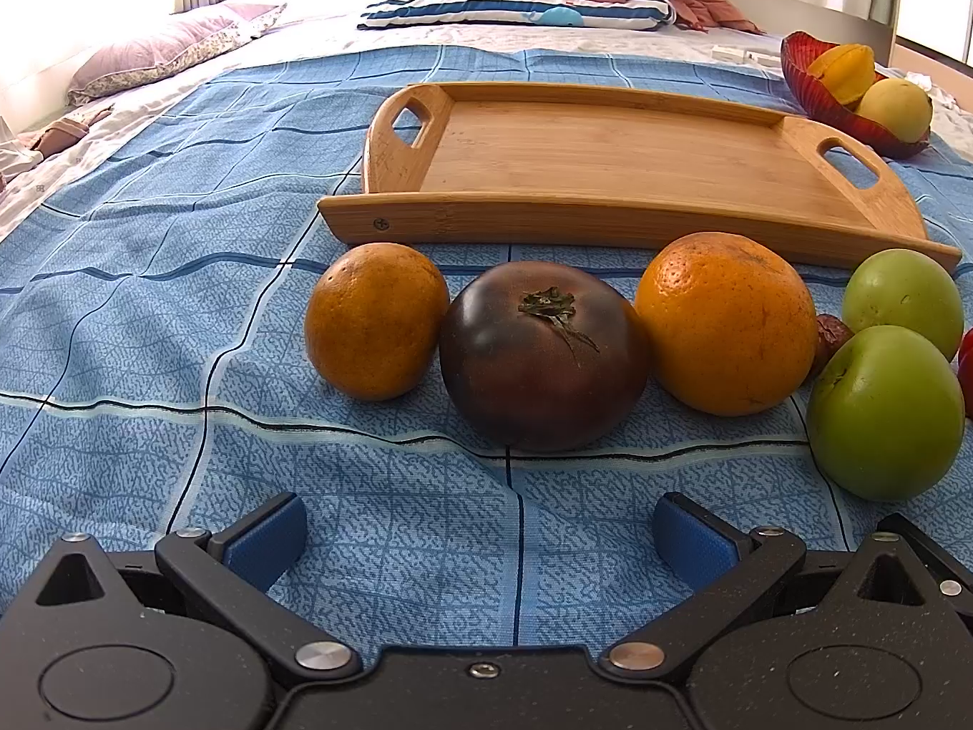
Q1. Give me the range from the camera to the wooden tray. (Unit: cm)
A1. 33.2 centimeters

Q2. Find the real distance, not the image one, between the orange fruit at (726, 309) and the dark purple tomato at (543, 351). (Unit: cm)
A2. 5.9 centimeters

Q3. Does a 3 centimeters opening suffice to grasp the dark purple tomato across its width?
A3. no

